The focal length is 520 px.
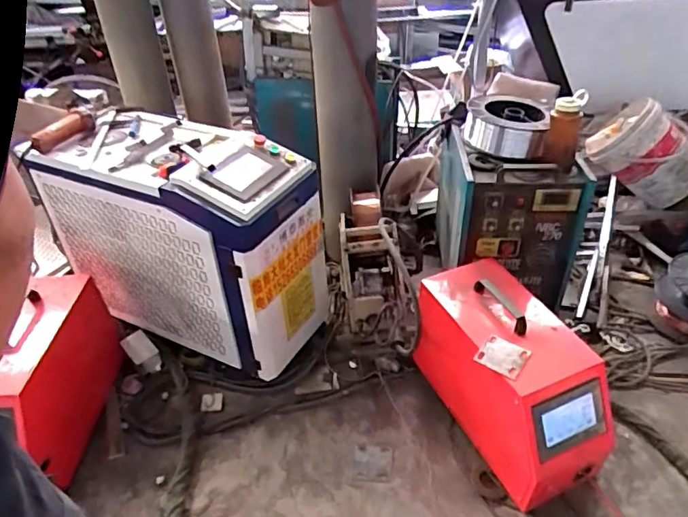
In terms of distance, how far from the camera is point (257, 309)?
1.443m

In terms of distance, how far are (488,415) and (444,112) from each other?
3.357 ft

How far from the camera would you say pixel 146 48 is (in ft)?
7.402

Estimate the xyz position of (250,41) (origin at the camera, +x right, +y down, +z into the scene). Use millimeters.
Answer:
(-379, -882, 2130)

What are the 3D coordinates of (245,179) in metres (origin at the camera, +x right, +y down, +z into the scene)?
(-0.272, -0.217, 1.441)

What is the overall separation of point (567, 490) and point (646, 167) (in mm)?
1307

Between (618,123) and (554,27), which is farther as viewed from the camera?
(554,27)

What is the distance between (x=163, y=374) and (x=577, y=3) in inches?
89.25

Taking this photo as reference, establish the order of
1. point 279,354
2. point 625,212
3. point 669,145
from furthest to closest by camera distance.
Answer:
point 625,212 > point 669,145 > point 279,354

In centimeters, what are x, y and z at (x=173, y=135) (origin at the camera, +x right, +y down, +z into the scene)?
(-51.3, -37.0, 158.2)

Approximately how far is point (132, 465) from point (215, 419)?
250 mm

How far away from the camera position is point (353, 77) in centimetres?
173.5

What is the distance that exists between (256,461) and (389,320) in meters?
0.553

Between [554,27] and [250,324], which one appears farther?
[554,27]

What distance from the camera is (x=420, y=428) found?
154.2cm

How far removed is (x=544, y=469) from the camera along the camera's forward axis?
124.1cm

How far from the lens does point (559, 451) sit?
1.258 m

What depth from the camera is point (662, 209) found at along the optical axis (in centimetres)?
209.1

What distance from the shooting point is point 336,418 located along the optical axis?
1581 mm

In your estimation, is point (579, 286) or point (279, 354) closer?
point (279, 354)

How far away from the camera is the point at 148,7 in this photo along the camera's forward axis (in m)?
2.318

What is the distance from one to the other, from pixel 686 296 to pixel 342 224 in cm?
115.2

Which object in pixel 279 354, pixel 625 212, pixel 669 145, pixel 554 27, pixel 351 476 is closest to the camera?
pixel 351 476
